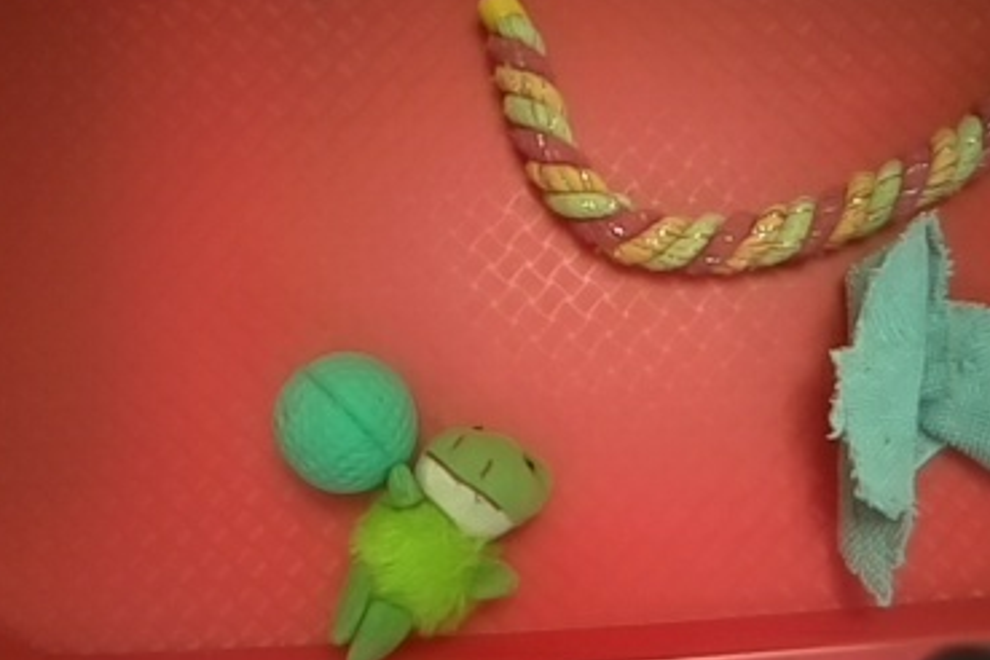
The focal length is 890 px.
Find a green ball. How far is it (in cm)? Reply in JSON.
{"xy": [342, 422], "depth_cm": 23.7}
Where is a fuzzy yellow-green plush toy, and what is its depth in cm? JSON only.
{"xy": [435, 545], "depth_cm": 24.1}
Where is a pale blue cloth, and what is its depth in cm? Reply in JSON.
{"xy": [940, 398], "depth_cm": 25.8}
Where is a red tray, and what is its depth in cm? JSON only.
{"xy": [154, 95], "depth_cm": 26.9}
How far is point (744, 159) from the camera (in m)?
0.269
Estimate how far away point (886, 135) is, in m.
0.270
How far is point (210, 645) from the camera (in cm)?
26.1
